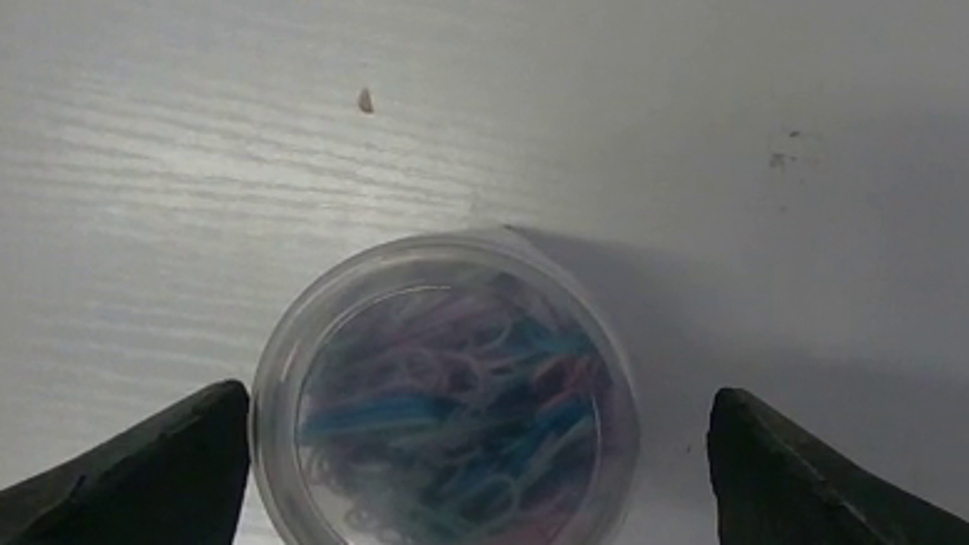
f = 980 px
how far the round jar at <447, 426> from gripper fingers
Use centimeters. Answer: About 1.4 cm
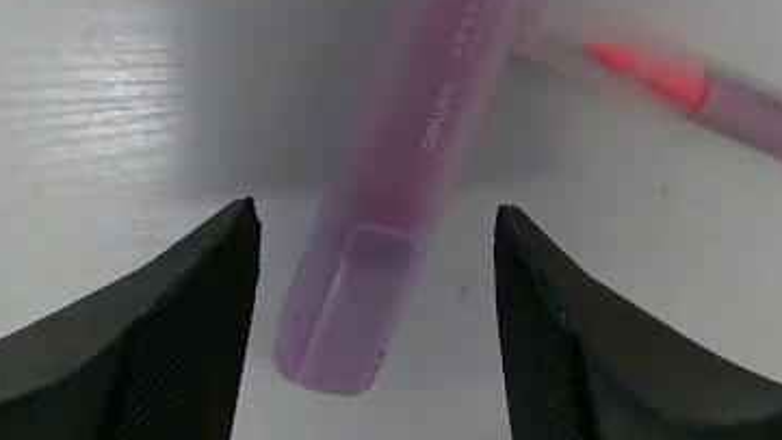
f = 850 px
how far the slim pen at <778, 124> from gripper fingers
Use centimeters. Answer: About 9.2 cm
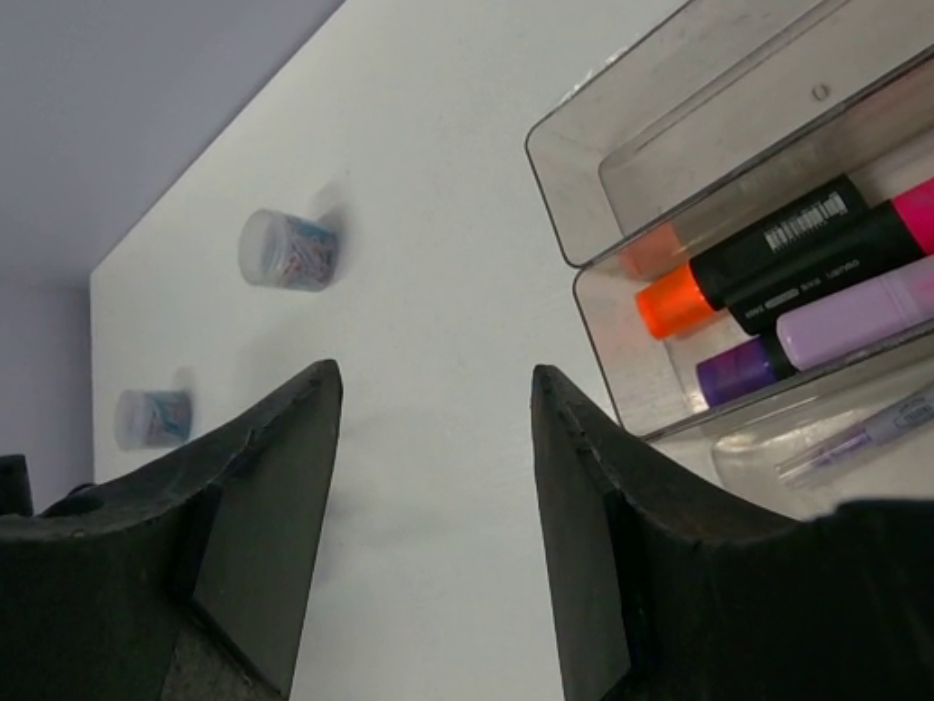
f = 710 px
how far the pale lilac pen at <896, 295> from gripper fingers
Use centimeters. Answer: About 19.3 cm
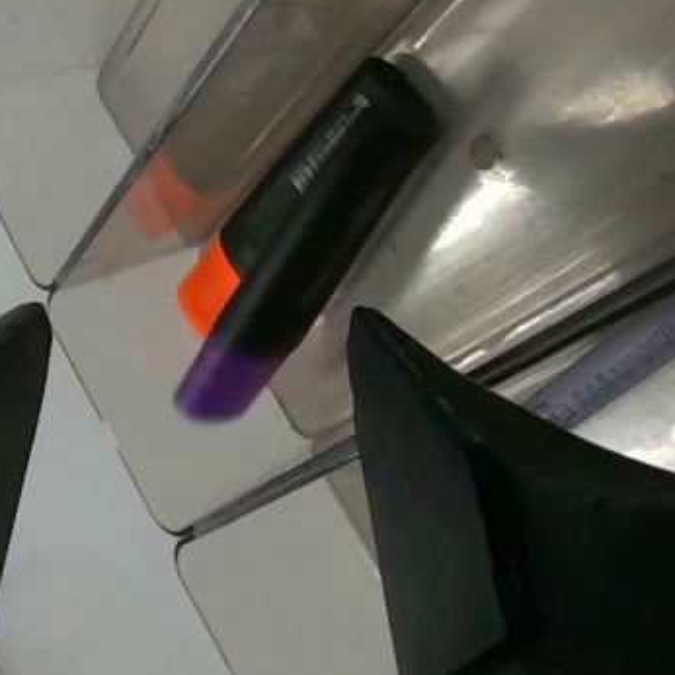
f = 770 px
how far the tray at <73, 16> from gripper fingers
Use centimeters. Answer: About 13.7 cm
